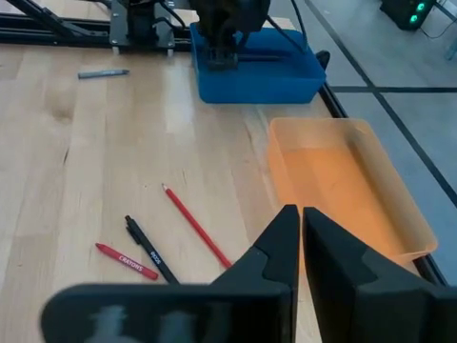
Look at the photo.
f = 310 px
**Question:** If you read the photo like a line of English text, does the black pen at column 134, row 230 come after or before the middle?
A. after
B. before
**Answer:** B

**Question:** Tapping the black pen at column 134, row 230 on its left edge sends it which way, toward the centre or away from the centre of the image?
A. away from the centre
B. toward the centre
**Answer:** B

